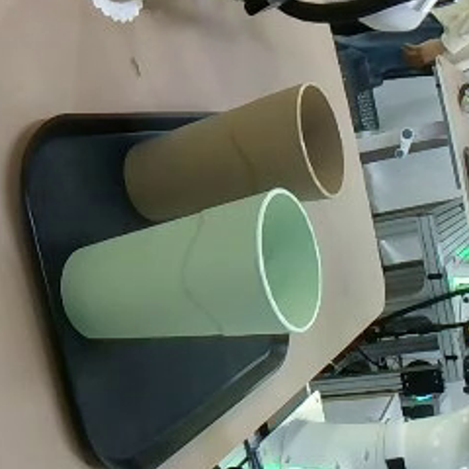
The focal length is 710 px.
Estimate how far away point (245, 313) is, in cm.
40.0
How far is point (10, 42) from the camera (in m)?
0.437
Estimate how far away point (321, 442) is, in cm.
98.3
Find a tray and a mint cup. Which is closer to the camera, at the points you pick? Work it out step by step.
Tray: pixel (143, 395), depth ≈ 52.1 cm
Mint cup: pixel (233, 268), depth ≈ 39.1 cm
Depths: 39.1 < 52.1
Closer: mint cup
